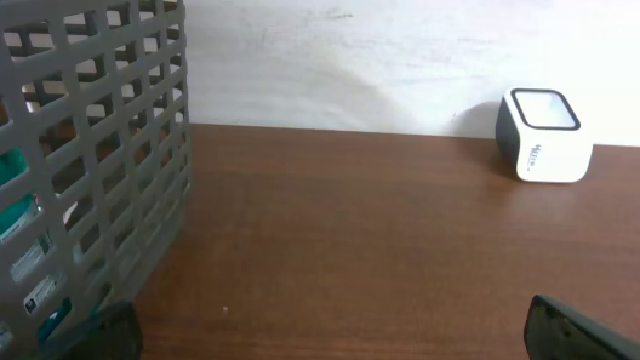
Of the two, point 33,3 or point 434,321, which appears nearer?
point 33,3

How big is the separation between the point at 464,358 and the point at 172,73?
30.6 centimetres

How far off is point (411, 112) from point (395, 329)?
0.393 meters

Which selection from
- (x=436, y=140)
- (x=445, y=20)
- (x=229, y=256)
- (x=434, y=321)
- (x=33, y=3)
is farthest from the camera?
(x=436, y=140)

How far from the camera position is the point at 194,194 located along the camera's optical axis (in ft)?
1.520

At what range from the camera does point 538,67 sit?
0.554 metres

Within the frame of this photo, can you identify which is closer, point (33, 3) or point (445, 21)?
point (33, 3)

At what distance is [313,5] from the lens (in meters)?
0.551

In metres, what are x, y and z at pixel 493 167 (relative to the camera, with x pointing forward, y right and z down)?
(0.521, 0.235, -0.016)

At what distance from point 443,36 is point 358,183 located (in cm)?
25.1

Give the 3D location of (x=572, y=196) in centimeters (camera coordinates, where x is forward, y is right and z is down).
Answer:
(45.8, 30.4, 2.0)

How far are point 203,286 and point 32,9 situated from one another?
23.5 centimetres

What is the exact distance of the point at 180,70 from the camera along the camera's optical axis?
0.320 meters

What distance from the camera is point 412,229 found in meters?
0.405

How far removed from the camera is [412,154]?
1.822 ft

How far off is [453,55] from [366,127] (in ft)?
0.558

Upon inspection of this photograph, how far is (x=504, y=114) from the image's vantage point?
0.528m

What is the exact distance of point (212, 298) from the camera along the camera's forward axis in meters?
0.326

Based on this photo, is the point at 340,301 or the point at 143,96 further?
the point at 340,301

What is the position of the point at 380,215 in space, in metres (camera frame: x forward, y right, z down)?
(0.429, 0.066, 0.038)

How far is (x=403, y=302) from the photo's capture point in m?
0.321

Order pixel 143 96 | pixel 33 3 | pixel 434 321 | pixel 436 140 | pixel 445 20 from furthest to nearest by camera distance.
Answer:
pixel 436 140, pixel 445 20, pixel 434 321, pixel 143 96, pixel 33 3

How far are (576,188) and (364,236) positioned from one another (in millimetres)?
290
